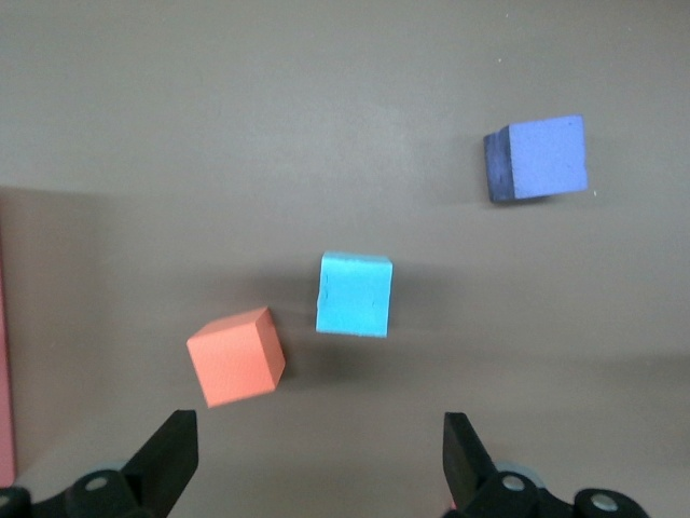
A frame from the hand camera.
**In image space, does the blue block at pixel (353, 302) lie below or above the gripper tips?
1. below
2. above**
2

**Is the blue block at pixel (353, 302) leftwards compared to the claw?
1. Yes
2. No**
2

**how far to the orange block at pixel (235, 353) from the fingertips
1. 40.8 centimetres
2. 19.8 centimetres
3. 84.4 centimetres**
2

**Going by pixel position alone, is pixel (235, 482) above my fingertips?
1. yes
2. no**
2

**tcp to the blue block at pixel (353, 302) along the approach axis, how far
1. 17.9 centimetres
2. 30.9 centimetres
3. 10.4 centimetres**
1

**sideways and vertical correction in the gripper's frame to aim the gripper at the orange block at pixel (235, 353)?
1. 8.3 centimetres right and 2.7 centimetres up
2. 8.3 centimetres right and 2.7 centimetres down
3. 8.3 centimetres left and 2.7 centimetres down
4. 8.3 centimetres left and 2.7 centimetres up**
3

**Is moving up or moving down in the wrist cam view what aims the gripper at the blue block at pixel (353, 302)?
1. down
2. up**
2

